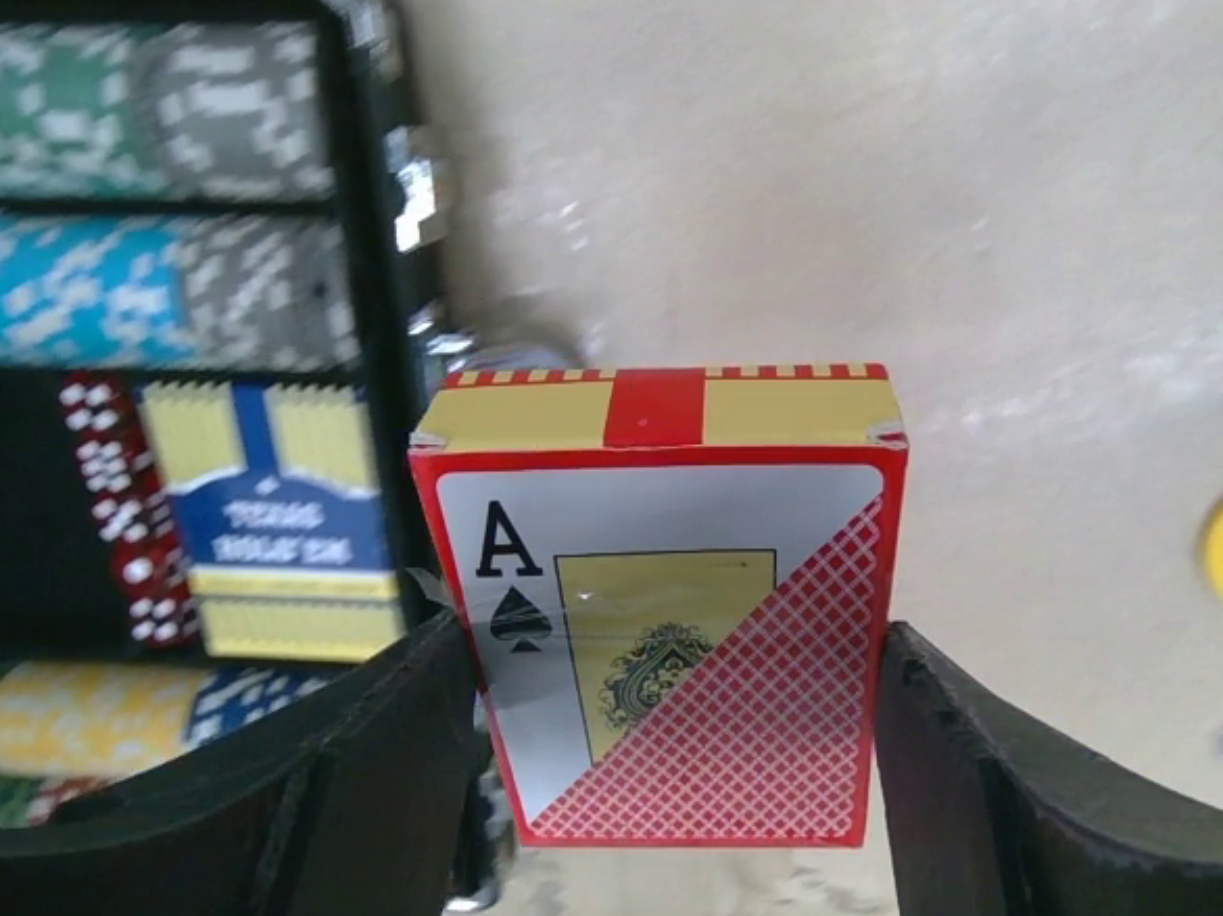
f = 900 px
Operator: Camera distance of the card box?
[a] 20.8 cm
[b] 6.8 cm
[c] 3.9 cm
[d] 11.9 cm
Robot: d
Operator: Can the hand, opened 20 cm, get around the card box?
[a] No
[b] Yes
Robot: b
